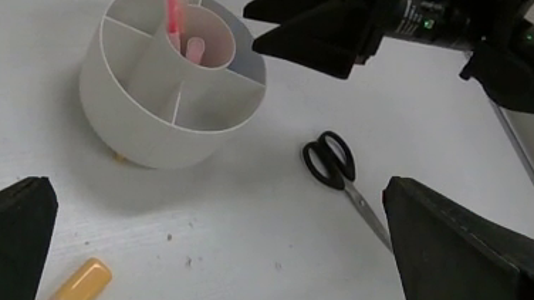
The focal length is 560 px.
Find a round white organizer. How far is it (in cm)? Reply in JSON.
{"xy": [162, 111], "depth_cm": 44.6}
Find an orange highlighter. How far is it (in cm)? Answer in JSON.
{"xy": [84, 286], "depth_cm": 40.5}
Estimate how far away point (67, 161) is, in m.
0.460
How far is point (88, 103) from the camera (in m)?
0.453
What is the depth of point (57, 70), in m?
0.496
